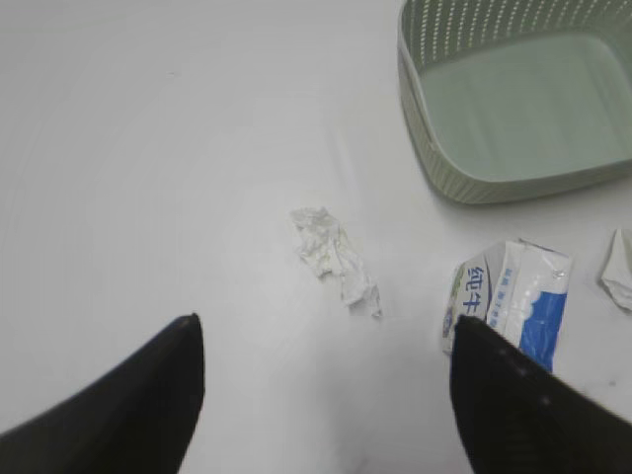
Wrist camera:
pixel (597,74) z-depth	39.6 cm
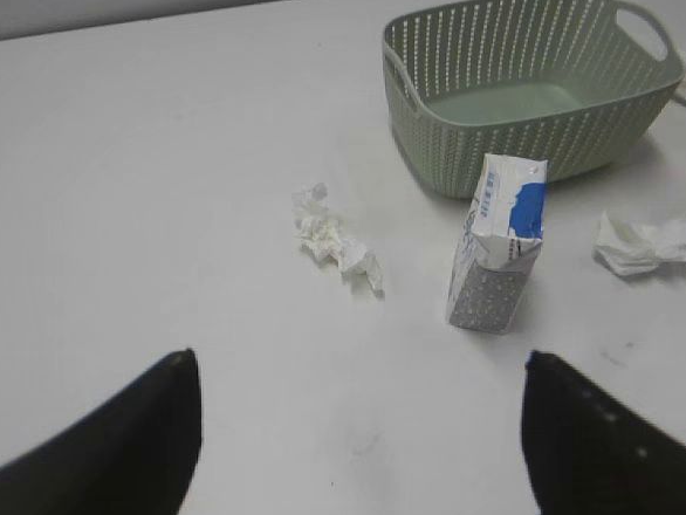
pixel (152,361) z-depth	38.4 cm
